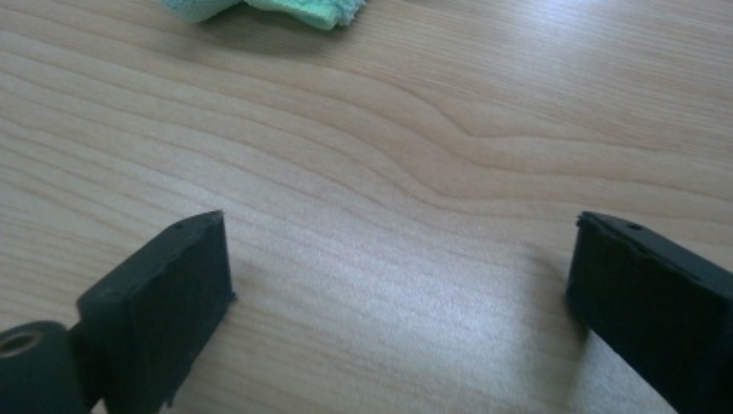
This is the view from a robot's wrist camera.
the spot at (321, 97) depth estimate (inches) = 5.0
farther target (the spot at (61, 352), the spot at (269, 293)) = spot at (269, 293)
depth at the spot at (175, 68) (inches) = 5.3
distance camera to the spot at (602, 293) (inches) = 3.0
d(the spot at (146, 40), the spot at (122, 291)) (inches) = 4.9
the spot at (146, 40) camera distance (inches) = 5.6
